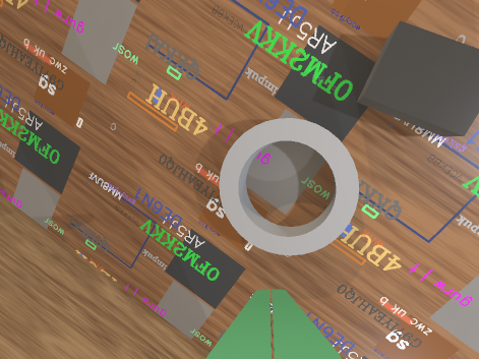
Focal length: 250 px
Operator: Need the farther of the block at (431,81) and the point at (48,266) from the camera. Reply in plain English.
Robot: I think the point at (48,266).
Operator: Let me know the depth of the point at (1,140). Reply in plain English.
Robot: 30.2 centimetres from the camera.
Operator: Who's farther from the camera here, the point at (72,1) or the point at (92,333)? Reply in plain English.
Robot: The point at (92,333).
